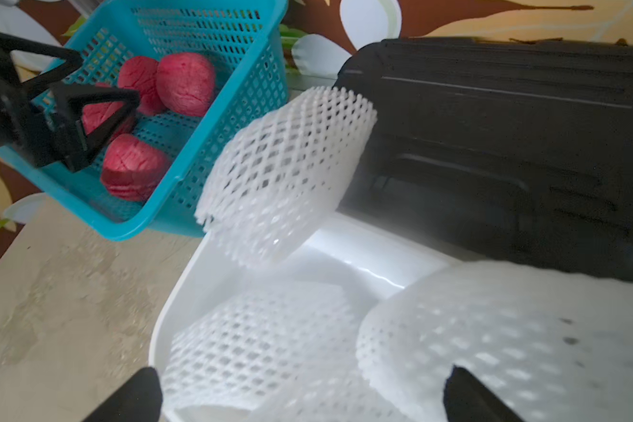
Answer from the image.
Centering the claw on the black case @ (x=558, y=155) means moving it 15.0 centimeters right and 2.7 centimeters up.
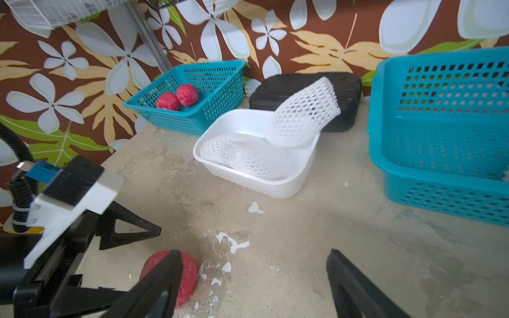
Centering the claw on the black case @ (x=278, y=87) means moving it 5.9 centimeters right and 3.6 centimeters up.
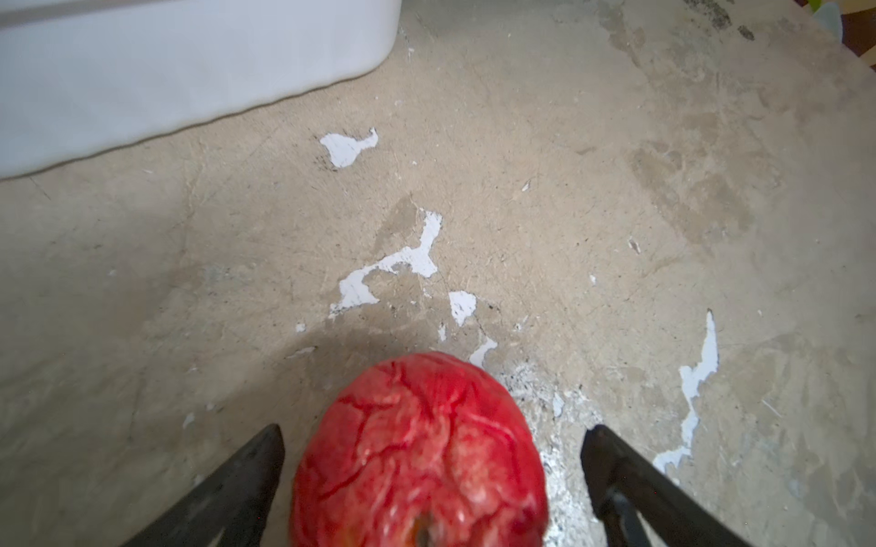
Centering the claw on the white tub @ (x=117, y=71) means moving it 10.7 centimeters left and 9.7 centimeters up.
